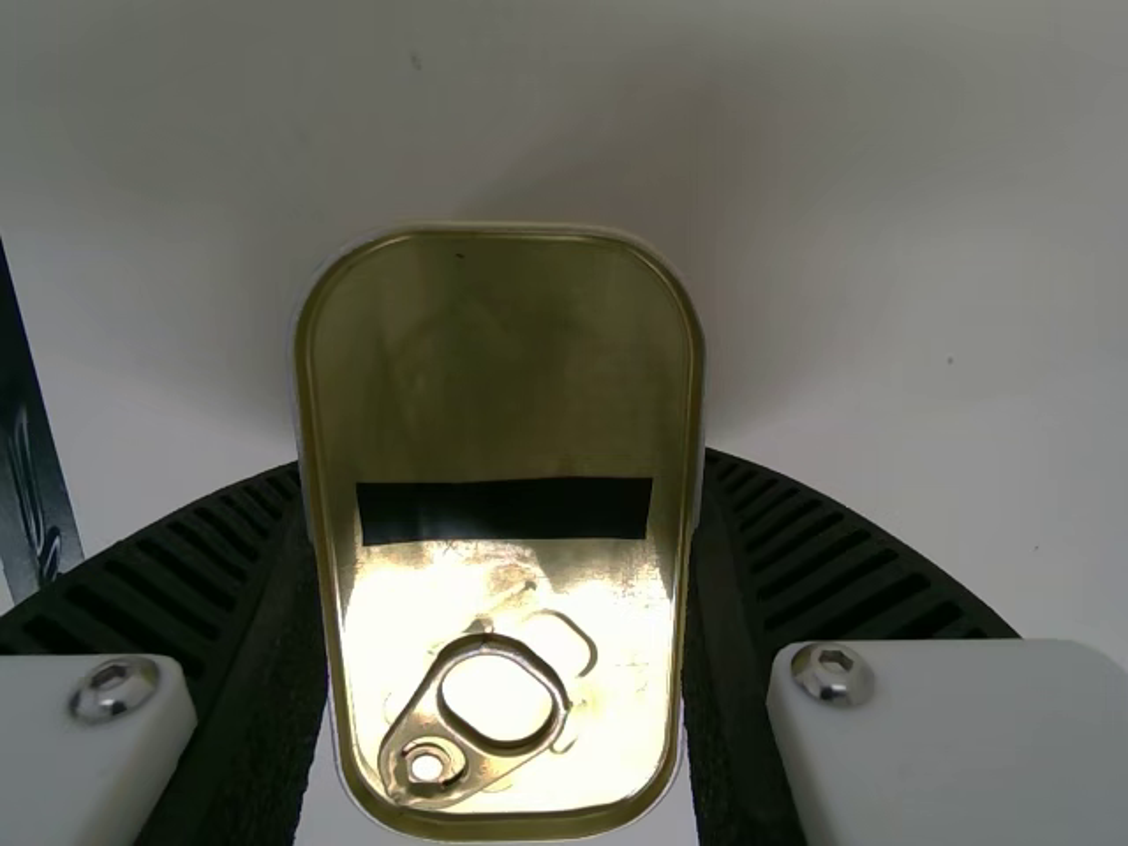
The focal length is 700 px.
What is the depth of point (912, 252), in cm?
13.6
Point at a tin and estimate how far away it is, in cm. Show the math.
Pixel: (513, 353)
Opposite edges: (309, 533), (693, 533)
Size in pixels = 693 - 309 = 384 px
Real size: about 5.3 cm
Depth = focal length * real size / size in pixels = 700 * 5.3 / 384 = 9.7 cm
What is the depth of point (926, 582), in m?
0.081
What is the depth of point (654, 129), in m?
0.128
